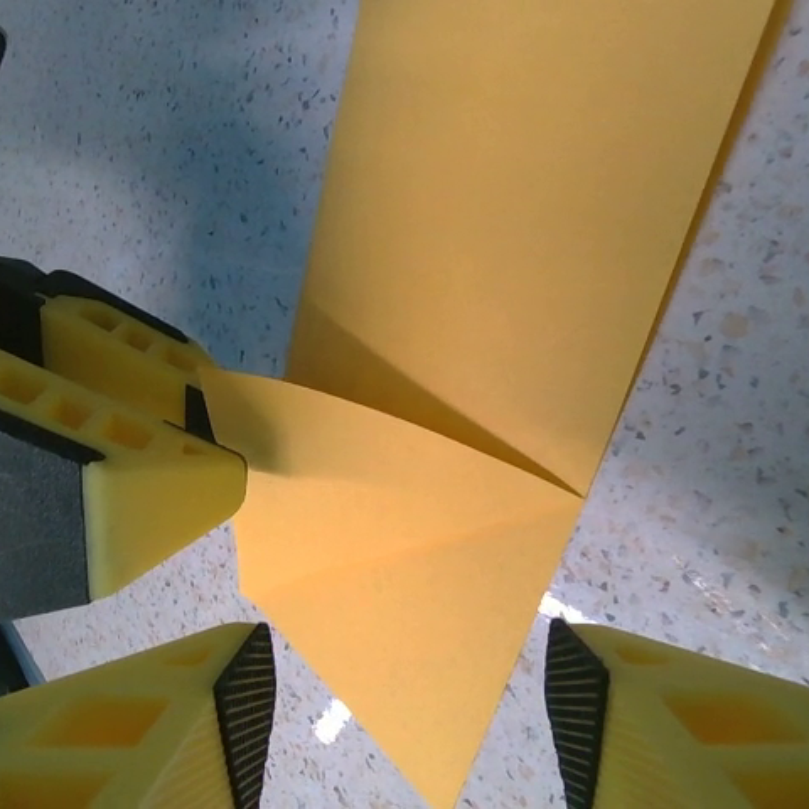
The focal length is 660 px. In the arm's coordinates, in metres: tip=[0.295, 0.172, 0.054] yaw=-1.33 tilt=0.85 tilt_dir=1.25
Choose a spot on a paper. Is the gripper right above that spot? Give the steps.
Paper: at (525, 147)
Going straight down, the gripper lands at: (583, 580)
Offset right in the picture ≈ -0.012 m
Offset up in the picture ≈ 0.085 m
Picture right, in the arm's axes = (cos(yaw), sin(yaw)) = (cos(-1.33), sin(-1.33)) = (0.238, -0.971)
Picture up, in the arm's axes = (-sin(yaw), cos(yaw)) = (0.971, 0.238)
Move = offset right × picture right + offset up × picture up = -0.012 × (0.238, -0.971) + 0.085 × (0.971, 0.238) = (0.080, 0.032) m
Goal = tip + move = (0.295, 0.172) + (0.080, 0.032) = (0.375, 0.204) m
Distance to move = √(0.080² + 0.032²) = 0.086 m
Lined up (within 0.02 m)? 0.086 ≥ 0.02, so no
